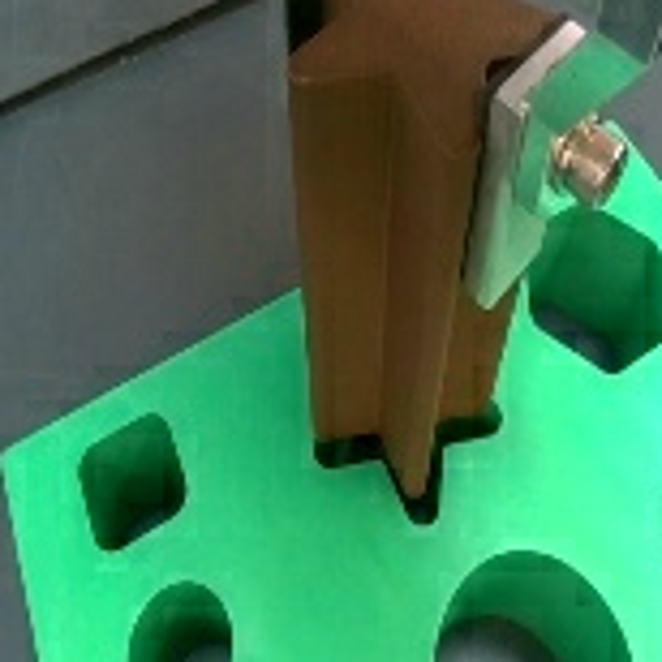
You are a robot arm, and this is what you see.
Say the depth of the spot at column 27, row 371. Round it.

10in.

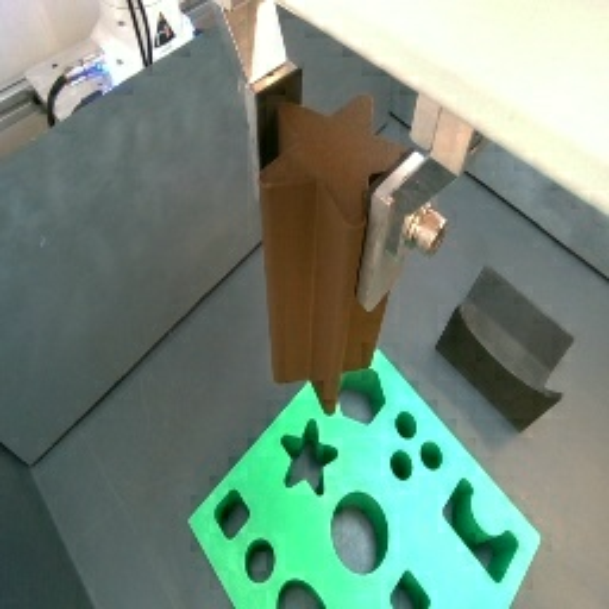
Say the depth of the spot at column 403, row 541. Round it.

13in.

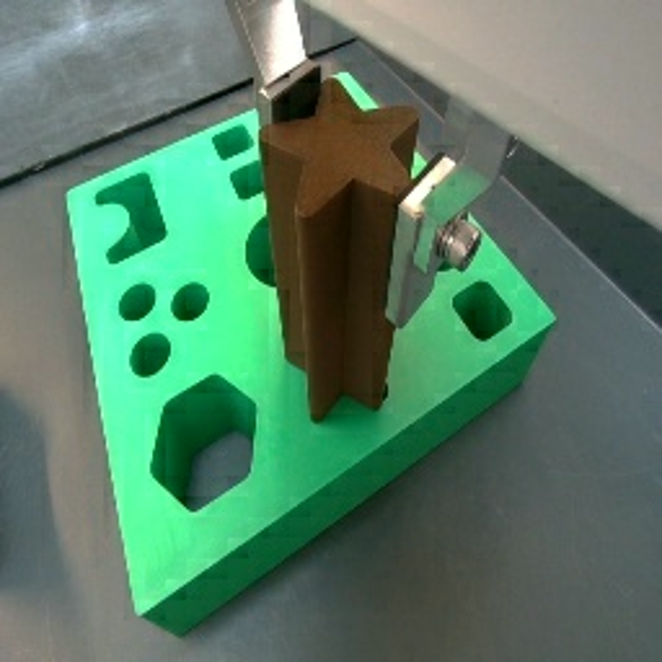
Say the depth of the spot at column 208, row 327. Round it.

9in.

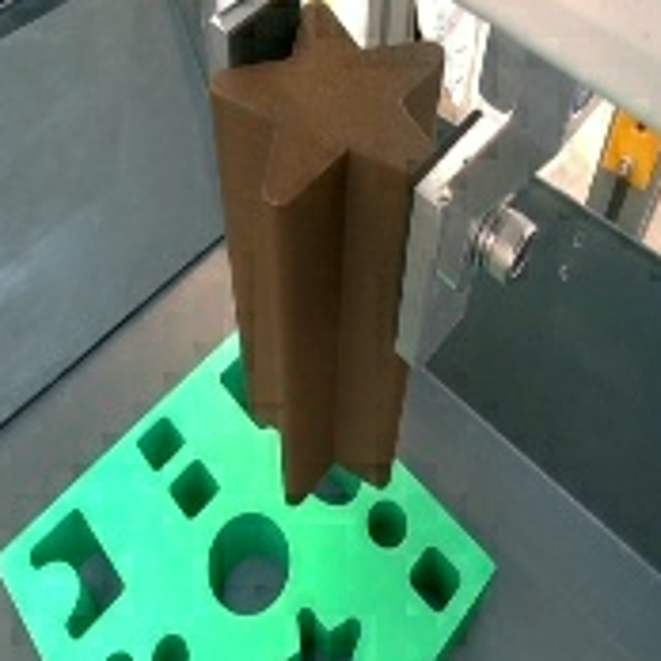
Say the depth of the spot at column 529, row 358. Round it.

17in.

